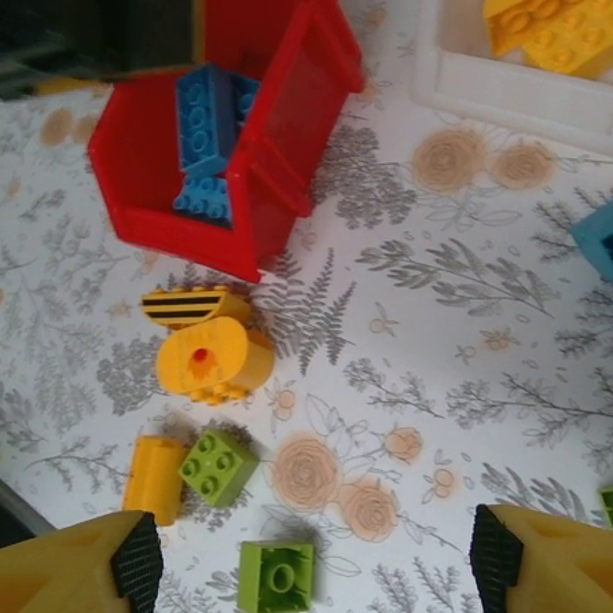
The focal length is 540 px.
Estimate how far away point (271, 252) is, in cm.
32.5
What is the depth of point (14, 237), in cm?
46.1
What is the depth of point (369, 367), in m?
0.294
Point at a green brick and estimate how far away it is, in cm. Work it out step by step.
Location: (275, 571)
Edge pixels: (239, 578), (312, 578)
Span in the image = 312 − 239 = 73 px
Real span ≈ 3.7 cm
Depth = focal length × real span / span in the image = 540 × 3.7 / 73 = 27.4 cm
